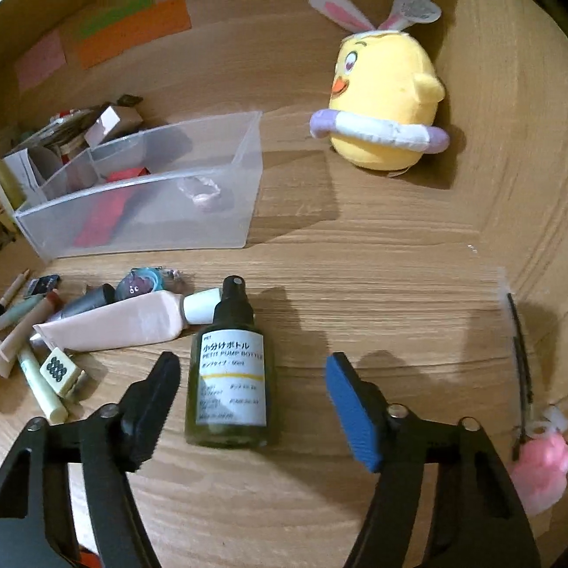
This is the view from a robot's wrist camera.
The small green pump bottle is roughly 37 mm across.
Between the yellow plush chick and the small green pump bottle, the one lying at greater depth is the yellow plush chick.
